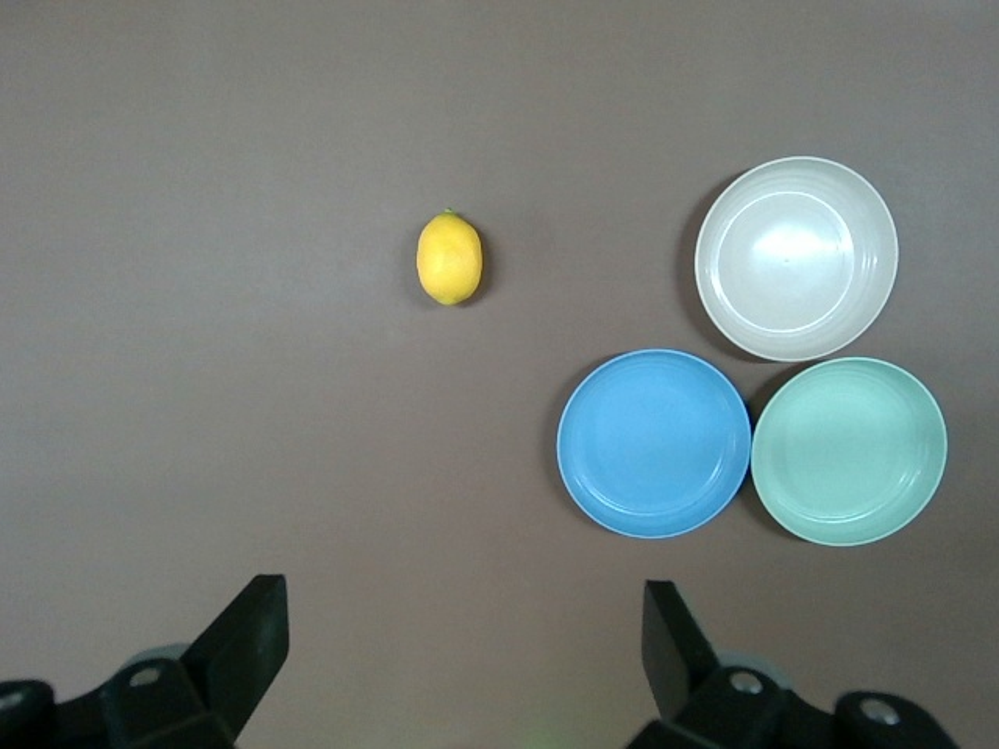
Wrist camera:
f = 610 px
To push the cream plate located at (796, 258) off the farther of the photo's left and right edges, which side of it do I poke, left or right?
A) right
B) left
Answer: A
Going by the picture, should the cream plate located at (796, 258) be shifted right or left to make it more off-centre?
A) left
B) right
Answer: B
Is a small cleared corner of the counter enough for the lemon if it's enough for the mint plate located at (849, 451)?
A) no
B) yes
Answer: B
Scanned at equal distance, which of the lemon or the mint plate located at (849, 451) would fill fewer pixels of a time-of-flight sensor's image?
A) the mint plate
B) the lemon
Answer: B
